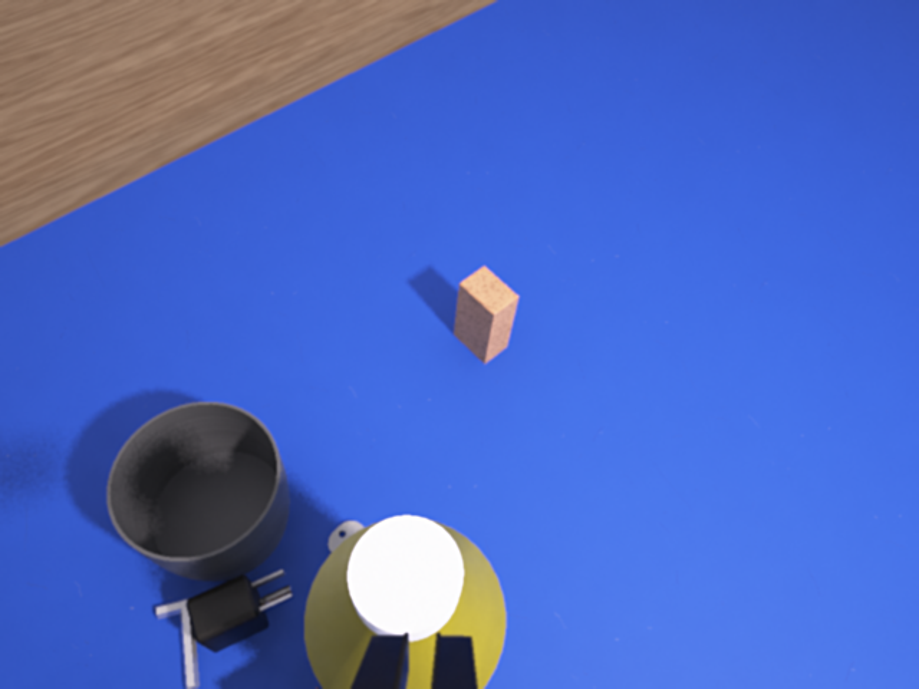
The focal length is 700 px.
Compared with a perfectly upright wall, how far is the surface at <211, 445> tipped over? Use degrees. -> 8
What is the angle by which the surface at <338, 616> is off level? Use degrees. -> 63
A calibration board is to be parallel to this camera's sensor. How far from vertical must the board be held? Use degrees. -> 58
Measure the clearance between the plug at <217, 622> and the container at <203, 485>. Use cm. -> 0.5
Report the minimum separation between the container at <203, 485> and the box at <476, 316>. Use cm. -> 13.8
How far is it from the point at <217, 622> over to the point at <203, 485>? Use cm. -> 8.6
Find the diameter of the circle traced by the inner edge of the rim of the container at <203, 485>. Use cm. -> 7.7
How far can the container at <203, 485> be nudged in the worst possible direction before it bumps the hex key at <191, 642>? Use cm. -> 0.8
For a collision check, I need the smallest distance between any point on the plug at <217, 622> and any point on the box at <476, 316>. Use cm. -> 17.4
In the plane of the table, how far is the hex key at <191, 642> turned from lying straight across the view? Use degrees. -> 75
